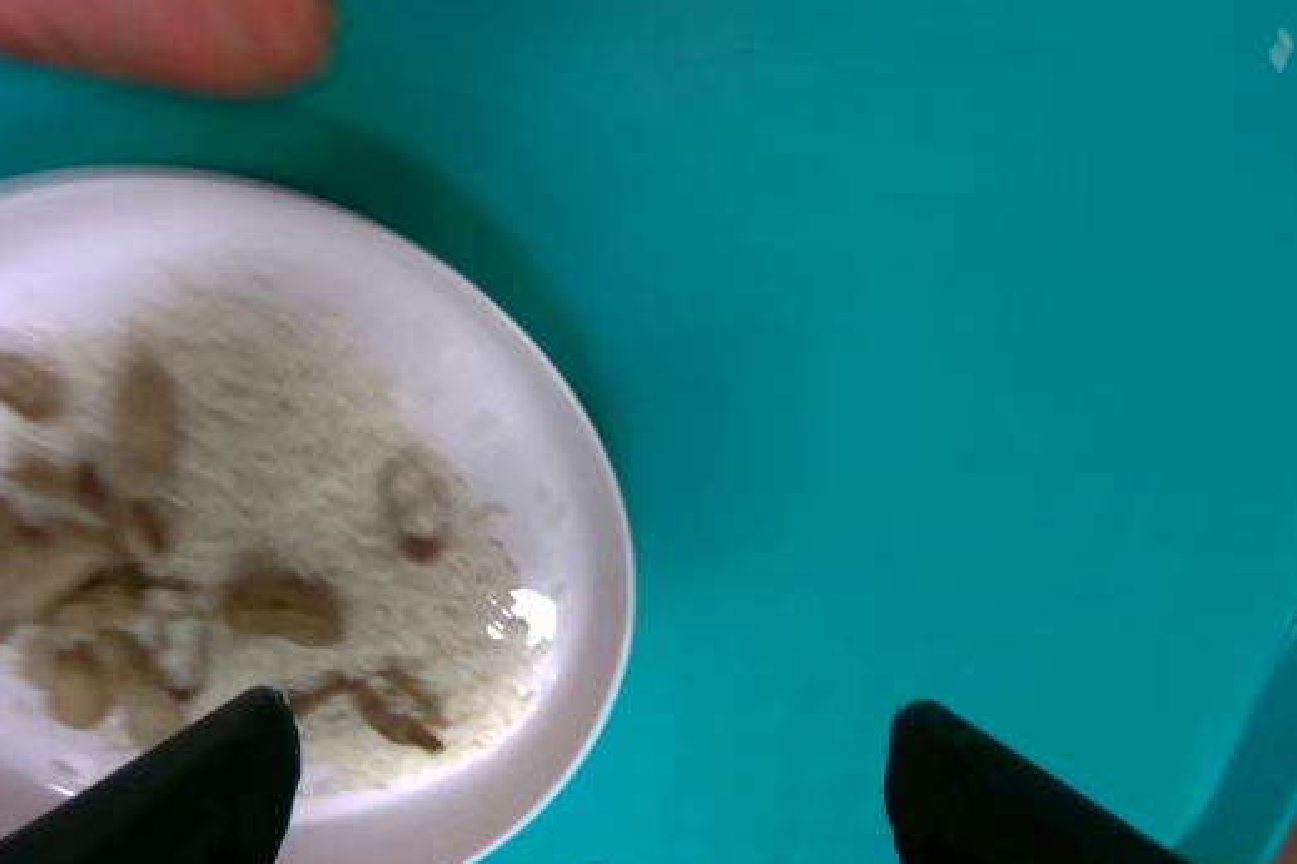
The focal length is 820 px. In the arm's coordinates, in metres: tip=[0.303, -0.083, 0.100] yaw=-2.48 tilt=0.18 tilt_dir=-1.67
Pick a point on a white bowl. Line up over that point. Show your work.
White bowl: at (38, 251)
Where the gripper would land: (538, 458)
Error right in the image ≈ -0.098 m
Error up in the image ≈ 0.046 m
Image right, in the arm's axes = (cos(yaw), sin(yaw)) = (cos(-2.48), sin(-2.48)) = (-0.789, -0.614)
Image up, in the arm's axes = (-sin(yaw), cos(yaw)) = (0.614, -0.789)
Move = error right × image right + error up × image up = -0.098 × (-0.789, -0.614) + 0.046 × (0.614, -0.789) = (0.106, 0.024) m
New position = tip + move = (0.303, -0.083) + (0.106, 0.024) = (0.409, -0.059) m
Distance to move = √(0.106² + 0.024²) = 0.109 m
Lined up to begin with (within 0.02 m)? 0.109 ≥ 0.02, so no
